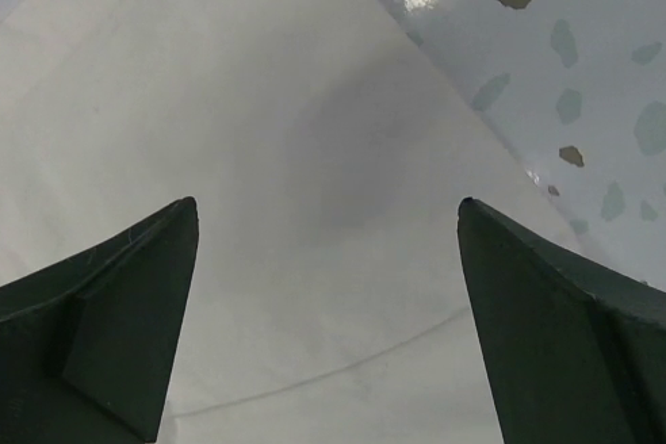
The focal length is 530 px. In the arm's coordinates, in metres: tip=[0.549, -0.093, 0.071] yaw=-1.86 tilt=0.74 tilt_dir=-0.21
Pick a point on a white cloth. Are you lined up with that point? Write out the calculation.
White cloth: pixel (202, 53)
Spot straight below the gripper: (337, 178)
Gap right in the image ~ -0.048 m
Gap up in the image ~ 0.046 m
Image right, in the arm's axes = (cos(yaw), sin(yaw)) = (cos(-1.86), sin(-1.86)) = (-0.285, -0.958)
Image up, in the arm's axes = (-sin(yaw), cos(yaw)) = (0.958, -0.285)
Move = gap right * image right + gap up * image up = -0.048 * (-0.285, -0.958) + 0.046 * (0.958, -0.285) = (0.058, 0.033) m
New position = tip + move = (0.549, -0.093) + (0.058, 0.033) = (0.607, -0.060) m
Distance to move = sqrt(0.058**2 + 0.033**2) = 0.067 m
Lined up (within 0.02 m)? 0.067 >= 0.02, so no
